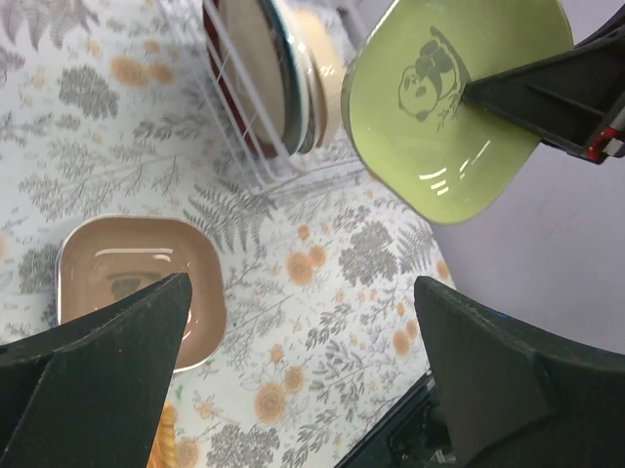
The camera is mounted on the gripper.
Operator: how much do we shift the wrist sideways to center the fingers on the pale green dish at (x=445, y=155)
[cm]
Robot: Right by 9.5 centimeters
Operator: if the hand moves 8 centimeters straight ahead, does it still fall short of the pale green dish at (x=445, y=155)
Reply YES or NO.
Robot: YES
